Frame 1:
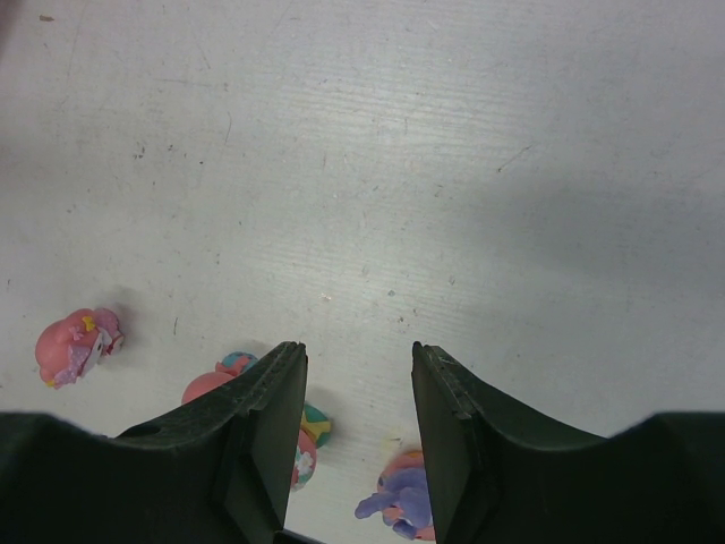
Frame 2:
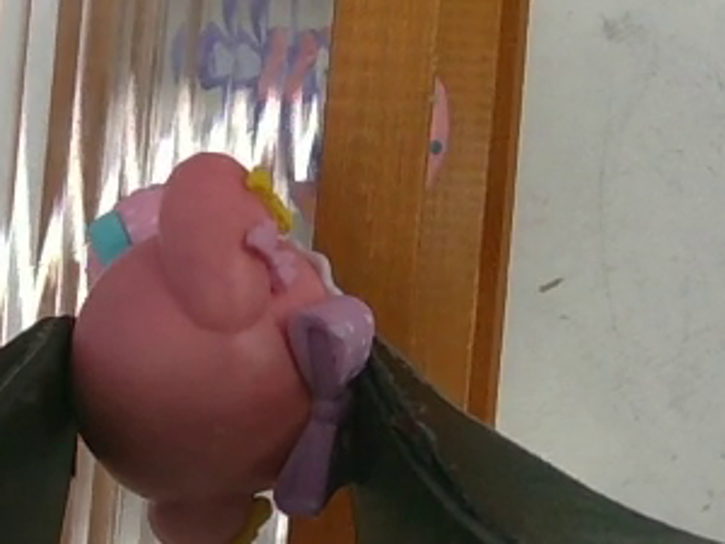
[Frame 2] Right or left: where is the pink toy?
left

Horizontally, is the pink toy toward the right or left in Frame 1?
left

